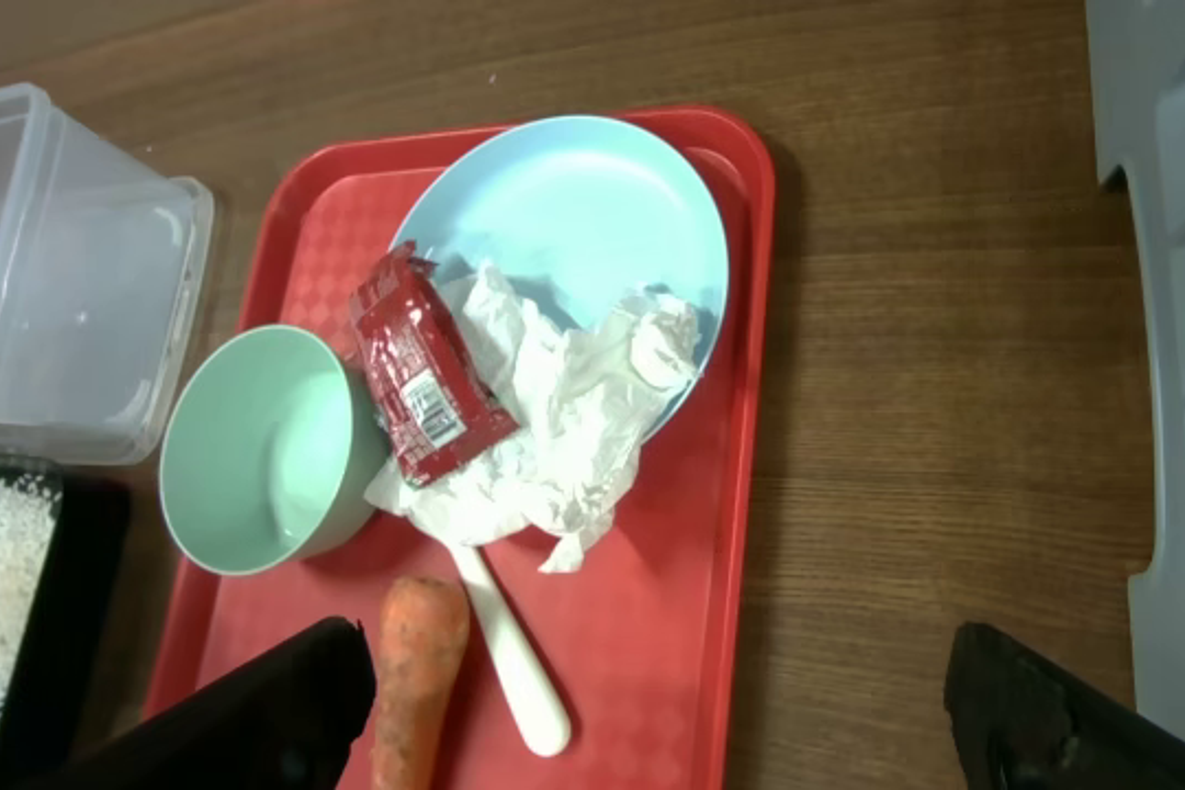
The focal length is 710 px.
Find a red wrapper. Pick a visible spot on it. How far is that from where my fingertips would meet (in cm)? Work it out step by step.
Where the fingertips would meet: pixel (651, 655), depth: about 9.5 cm
Red wrapper: pixel (444, 413), depth: about 31.1 cm
Forward = object depth - fingertip depth = 31.1 - 9.5 = 21.6 cm
Right of the fingertips: about -9.1 cm
Down from the fingertips: about -2.6 cm
Total distance = sqrt(forward^2 + right^2 + down^2) = sqrt(21.6^2 + (-9.1)^2 + (-2.6)^2) = 23.6 cm
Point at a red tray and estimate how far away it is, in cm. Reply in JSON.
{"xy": [628, 622], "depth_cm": 30.3}
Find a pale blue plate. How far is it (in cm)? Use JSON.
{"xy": [576, 200], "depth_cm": 35.8}
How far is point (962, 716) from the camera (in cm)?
9.0
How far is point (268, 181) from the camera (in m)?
0.448
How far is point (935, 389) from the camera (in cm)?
28.8
